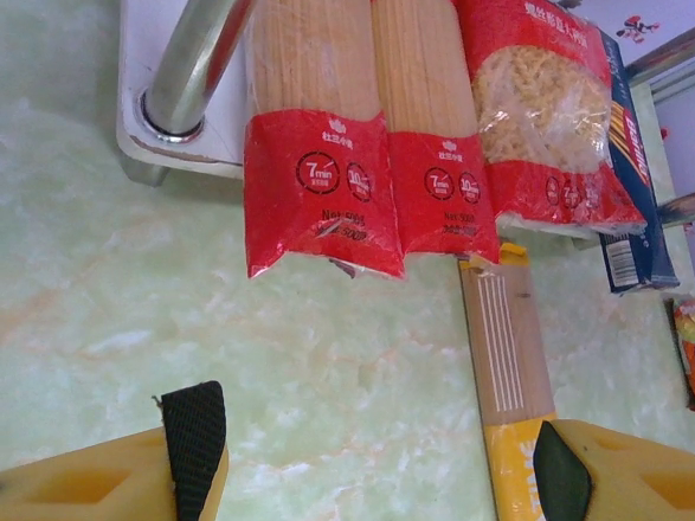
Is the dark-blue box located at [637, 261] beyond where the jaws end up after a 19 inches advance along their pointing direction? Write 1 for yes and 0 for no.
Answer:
0
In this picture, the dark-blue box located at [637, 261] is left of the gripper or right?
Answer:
right
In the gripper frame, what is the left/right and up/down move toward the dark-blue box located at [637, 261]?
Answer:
8.6 inches to the right, 4.7 inches down
